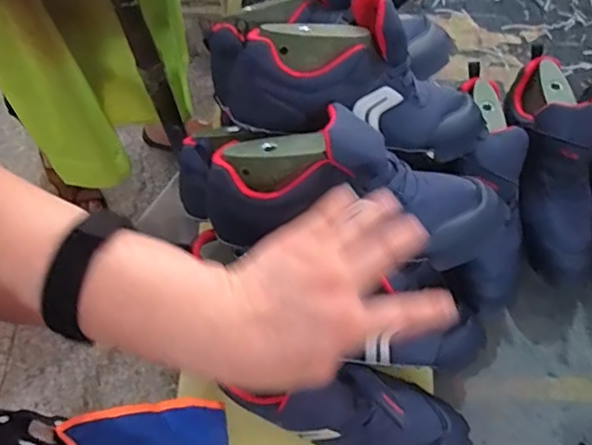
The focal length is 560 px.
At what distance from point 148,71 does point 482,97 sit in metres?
0.546

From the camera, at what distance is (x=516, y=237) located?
0.589 m

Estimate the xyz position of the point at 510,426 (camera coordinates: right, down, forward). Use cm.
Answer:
(23.7, 22.5, 60.3)

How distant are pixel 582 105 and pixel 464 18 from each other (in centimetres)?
25.4

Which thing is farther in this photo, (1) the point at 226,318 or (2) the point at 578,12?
(2) the point at 578,12

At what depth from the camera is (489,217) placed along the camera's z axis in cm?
48.9

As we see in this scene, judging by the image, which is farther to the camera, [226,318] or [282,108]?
[282,108]

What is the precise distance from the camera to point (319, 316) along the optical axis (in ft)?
1.097

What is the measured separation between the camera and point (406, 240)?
1.230 feet

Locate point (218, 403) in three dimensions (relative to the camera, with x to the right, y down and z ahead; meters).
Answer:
(-0.074, 0.174, 0.542)

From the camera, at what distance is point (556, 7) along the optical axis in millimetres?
786

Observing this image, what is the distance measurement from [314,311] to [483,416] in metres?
0.380

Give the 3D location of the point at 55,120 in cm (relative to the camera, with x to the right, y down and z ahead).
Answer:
(-41.4, -17.5, 99.5)

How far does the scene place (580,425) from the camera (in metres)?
0.609

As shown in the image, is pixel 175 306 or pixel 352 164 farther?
pixel 352 164

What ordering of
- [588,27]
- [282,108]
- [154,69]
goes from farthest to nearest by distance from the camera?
1. [154,69]
2. [588,27]
3. [282,108]

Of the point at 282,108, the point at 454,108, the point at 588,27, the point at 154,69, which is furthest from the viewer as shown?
the point at 154,69

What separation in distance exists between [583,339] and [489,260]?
186 millimetres

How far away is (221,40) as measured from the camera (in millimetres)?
553

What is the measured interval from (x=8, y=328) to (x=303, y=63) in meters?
1.205

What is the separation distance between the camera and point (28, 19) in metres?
0.839

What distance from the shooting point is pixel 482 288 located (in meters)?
0.569

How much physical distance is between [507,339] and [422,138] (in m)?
0.282
